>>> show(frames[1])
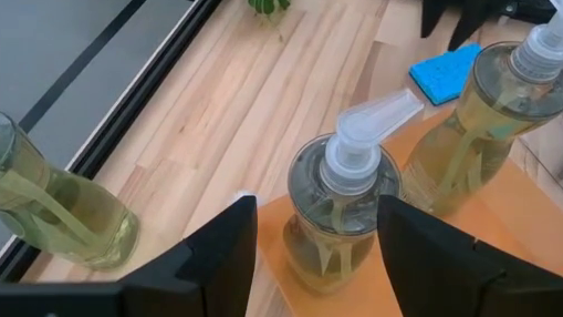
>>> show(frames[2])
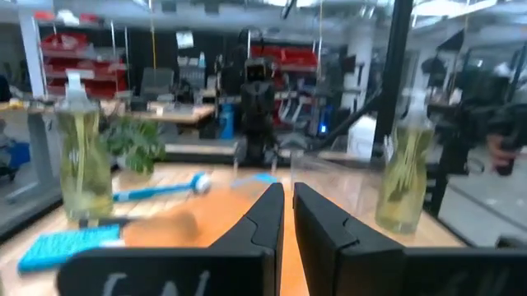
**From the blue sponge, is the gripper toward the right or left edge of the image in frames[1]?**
Left.

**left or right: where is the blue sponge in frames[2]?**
Left.

